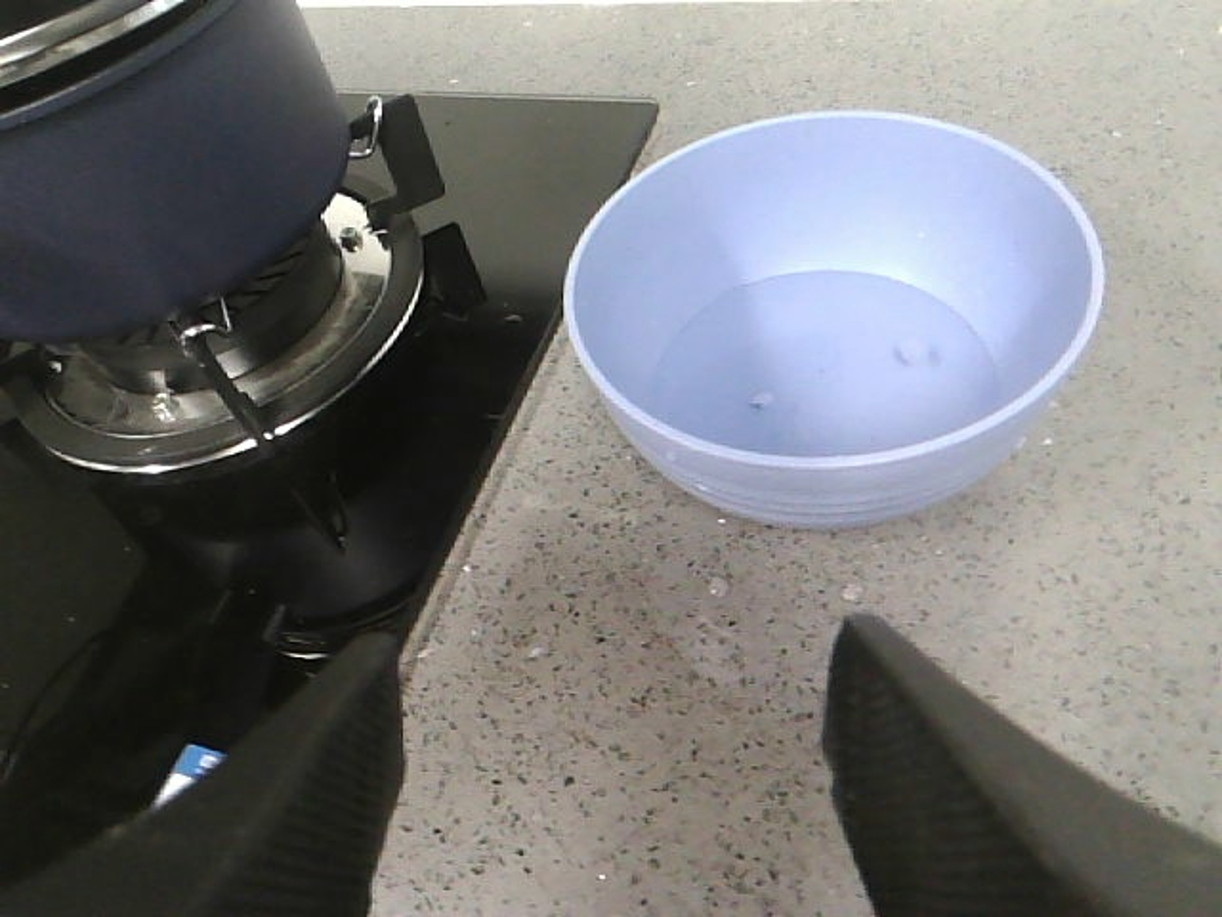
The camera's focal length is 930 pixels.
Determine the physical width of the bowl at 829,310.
Looks like 13.9 centimeters.

